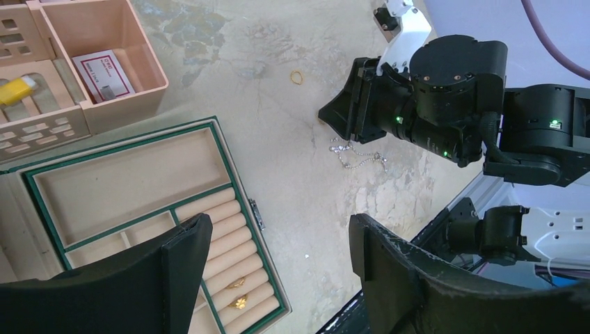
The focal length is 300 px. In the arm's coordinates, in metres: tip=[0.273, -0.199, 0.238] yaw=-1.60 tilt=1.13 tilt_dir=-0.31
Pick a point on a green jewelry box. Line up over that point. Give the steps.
Green jewelry box: pixel (97, 198)
Going straight down, the gripper lands at: (191, 229)
Offset right in the image: about -0.092 m
Offset up in the image: about 0.023 m
Image right, in the arm's axes = (cos(yaw), sin(yaw)) = (cos(-1.60), sin(-1.60)) = (-0.029, -1.000)
Image up, in the arm's axes = (-sin(yaw), cos(yaw)) = (1.000, -0.029)
Move = offset right * image right + offset up * image up = -0.092 * (-0.029, -1.000) + 0.023 * (1.000, -0.029) = (0.026, 0.091) m
New position = tip + move = (0.273, -0.199) + (0.026, 0.091) = (0.299, -0.108) m
Distance to move = sqrt(0.026^2 + 0.091^2) = 0.095 m
Already lined up (within 0.02 m)? 0.095 >= 0.02, so no
